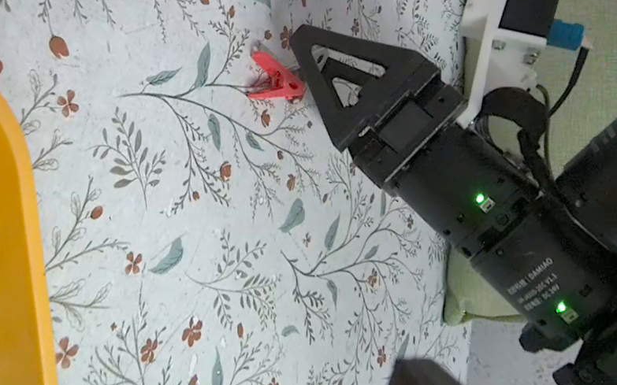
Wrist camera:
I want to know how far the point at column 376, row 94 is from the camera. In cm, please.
about 31 cm

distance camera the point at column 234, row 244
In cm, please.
about 36 cm

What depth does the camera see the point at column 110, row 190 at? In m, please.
about 0.27 m

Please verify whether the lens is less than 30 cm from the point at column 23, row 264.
yes

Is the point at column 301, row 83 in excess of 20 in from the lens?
no

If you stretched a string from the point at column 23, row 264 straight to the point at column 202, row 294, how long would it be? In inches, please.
about 7 in

